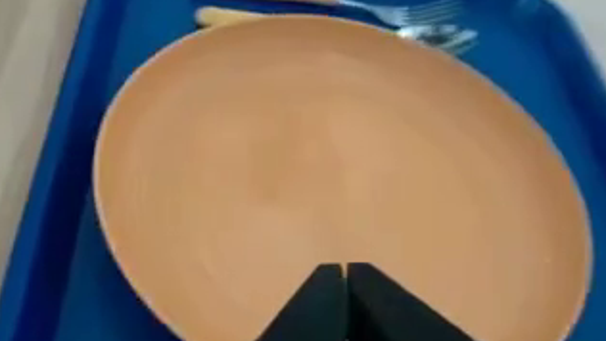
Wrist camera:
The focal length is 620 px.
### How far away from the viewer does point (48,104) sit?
340 mm.

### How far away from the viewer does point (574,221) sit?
321 mm.

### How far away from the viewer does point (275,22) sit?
382 mm.

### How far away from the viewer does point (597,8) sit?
574 mm.

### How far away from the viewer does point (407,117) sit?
385 mm.

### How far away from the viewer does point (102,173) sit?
274 mm.

